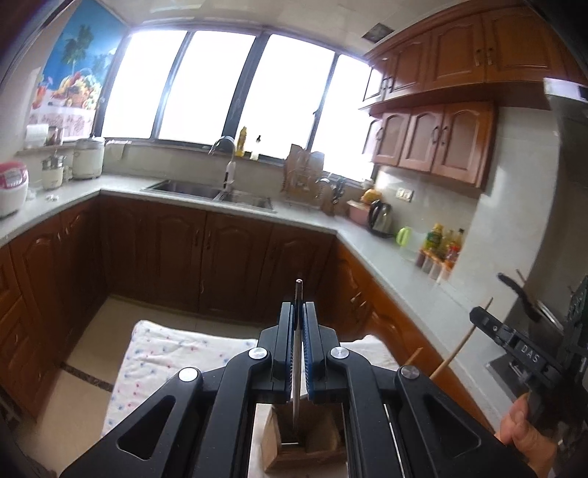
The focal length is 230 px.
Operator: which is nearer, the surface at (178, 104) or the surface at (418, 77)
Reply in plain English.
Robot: The surface at (418, 77) is the nearer one.
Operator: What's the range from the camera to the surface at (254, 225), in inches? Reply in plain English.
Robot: About 45.7 inches from the camera.
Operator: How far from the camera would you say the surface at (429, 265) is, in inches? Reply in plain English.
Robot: Its depth is about 37.4 inches.
